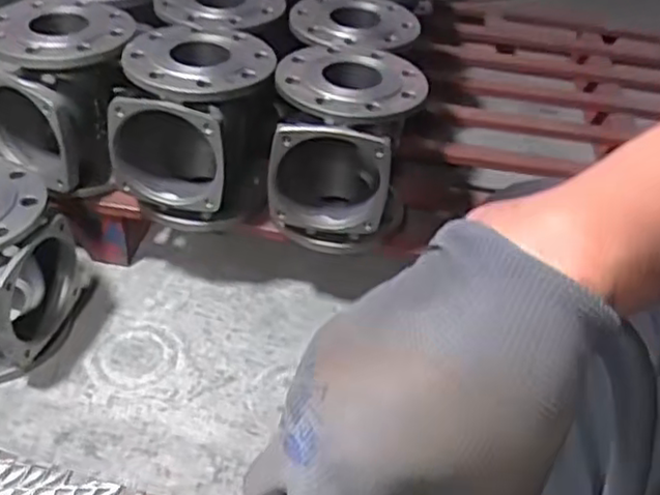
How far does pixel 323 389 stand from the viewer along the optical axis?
233mm

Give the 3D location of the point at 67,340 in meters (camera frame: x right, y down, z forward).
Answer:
(-0.365, 0.129, 1.002)

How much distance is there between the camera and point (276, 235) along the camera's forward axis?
1.051 meters

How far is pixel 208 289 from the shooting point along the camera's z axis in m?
1.109

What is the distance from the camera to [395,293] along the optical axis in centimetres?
25.7

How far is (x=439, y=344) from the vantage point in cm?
22.8

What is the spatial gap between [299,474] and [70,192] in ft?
2.874

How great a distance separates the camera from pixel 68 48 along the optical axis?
2.978ft

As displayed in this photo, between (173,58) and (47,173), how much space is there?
0.795 feet

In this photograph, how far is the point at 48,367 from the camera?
961 millimetres

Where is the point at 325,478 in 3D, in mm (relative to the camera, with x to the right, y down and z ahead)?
(-1, 70, 220)

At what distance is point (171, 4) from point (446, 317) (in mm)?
973

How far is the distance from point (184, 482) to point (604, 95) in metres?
1.252

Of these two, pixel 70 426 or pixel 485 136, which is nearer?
pixel 70 426

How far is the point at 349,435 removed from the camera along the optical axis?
0.724 ft

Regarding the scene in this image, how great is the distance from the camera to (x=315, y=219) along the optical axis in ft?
3.191

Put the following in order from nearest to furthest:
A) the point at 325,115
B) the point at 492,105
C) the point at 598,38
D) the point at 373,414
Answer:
the point at 373,414 < the point at 325,115 < the point at 492,105 < the point at 598,38

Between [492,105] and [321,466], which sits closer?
[321,466]

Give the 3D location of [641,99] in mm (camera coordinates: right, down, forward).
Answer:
(715, -339, 1637)

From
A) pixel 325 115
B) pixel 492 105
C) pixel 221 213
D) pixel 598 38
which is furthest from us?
pixel 598 38

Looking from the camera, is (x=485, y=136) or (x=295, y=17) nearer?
(x=295, y=17)

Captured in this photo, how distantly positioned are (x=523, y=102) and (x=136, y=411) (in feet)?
3.396

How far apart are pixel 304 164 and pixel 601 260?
0.880 meters
